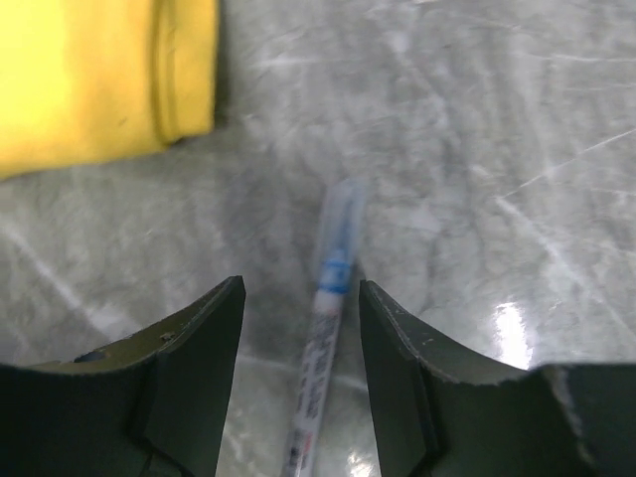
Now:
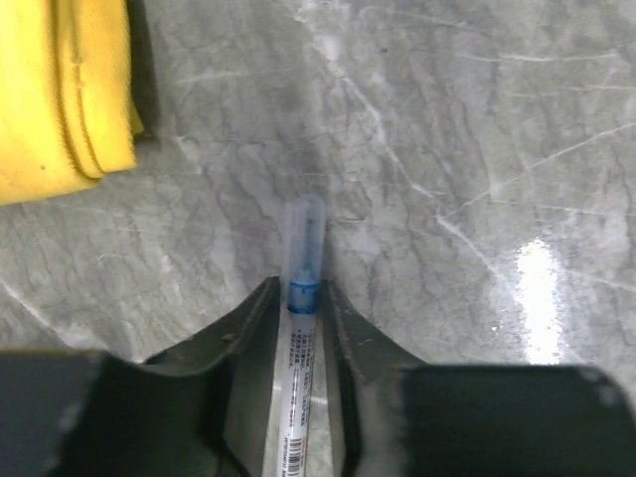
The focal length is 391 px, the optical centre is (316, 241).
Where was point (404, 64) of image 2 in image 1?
[466, 58]
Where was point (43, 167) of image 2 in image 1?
[123, 121]
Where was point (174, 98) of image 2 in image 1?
[246, 80]
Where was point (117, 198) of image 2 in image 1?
[176, 172]
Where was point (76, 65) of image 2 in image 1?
[170, 30]
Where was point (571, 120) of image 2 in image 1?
[617, 112]
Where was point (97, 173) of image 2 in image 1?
[172, 135]
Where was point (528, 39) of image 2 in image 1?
[576, 42]
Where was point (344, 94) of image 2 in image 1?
[410, 83]
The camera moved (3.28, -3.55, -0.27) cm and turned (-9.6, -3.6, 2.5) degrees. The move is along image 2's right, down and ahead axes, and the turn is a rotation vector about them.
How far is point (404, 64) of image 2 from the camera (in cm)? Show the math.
Match in image 1: (466, 58)
Lens distortion: small
With the camera's turn undone = (466, 58) rotated by (9.6, 3.6, -2.5) degrees = (502, -45)
Disparity in y = -45 − 64 = -109 px
Pixels from centre = -45 − 241 = -286 px
Depth = (focal length × move down − pixels from centre × move ahead) / disparity = (391 × (-3.55) − (-286) × (-0.27)) / (-109) = (-1388.05 − 77.22) / (-109) = -1465.27 / (-109) = 13.4 cm
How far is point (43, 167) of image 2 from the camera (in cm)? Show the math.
Match in image 1: (123, 121)
Lens distortion: small
With the camera's turn undone = (123, 121) rotated by (9.6, 3.6, -2.5) degrees = (135, 58)
Disparity in y = 58 − 167 = -109 px
Pixels from centre = 58 − 241 = -183 px
Depth = (focal length × move down − pixels from centre × move ahead) / disparity = (391 × (-3.55) − (-183) × (-0.27)) / (-109) = (-1388.05 − 49.41) / (-109) = -1437.46 / (-109) = 13.2 cm
